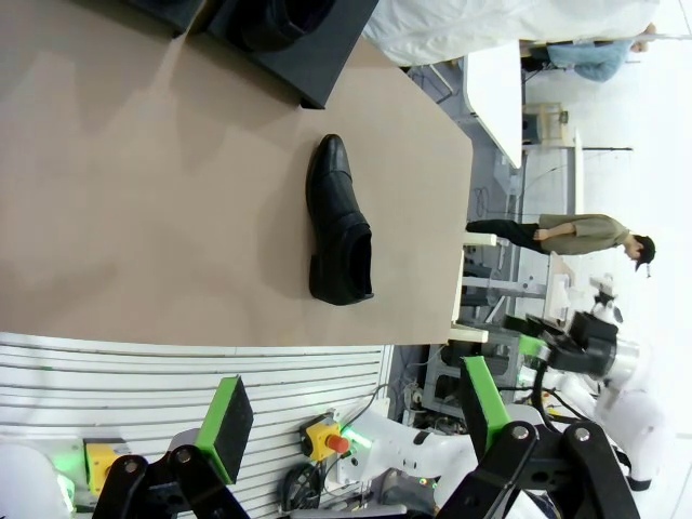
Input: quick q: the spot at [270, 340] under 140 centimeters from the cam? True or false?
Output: true
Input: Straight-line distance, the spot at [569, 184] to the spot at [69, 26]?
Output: 389 centimeters
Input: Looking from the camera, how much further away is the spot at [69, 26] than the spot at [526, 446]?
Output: 21 centimeters
